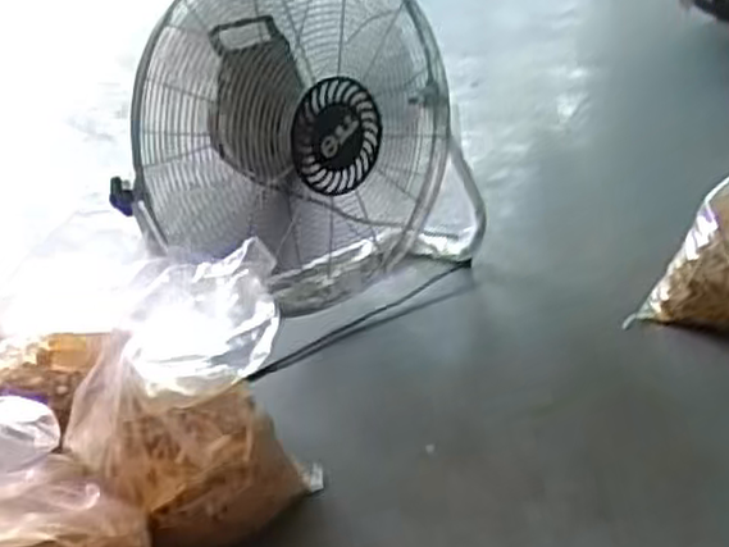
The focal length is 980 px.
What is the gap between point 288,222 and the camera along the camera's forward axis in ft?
4.947

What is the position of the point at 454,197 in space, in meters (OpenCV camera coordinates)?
(0.148, -0.125, 1.616)

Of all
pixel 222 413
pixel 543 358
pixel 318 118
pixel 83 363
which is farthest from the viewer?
pixel 543 358

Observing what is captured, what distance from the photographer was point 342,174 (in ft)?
4.653

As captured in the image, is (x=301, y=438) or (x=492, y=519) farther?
(x=301, y=438)

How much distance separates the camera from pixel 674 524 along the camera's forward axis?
1.155 m

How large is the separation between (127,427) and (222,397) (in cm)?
10.4

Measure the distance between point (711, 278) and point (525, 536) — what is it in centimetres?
49.3

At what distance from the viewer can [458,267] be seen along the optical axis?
5.326ft

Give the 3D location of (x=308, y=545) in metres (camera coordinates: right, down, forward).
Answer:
(-0.069, 0.331, 1.195)

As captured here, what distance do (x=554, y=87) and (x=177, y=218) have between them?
158.6 centimetres

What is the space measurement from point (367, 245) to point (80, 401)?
0.723 meters

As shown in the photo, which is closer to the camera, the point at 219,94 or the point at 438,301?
the point at 219,94

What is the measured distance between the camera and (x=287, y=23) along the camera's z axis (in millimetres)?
1451

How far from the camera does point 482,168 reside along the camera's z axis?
6.672 feet

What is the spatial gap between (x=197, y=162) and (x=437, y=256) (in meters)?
0.462

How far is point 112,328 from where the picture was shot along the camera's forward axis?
1.112 meters

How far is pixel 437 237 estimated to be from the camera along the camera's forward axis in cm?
163.0

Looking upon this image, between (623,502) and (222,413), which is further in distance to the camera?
(623,502)

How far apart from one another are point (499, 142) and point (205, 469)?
1.405m

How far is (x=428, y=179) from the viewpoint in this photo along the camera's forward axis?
1.596m

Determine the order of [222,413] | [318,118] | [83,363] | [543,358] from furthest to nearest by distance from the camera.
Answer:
[543,358]
[318,118]
[83,363]
[222,413]

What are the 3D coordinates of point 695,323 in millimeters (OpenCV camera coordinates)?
(478, 72, 1401)
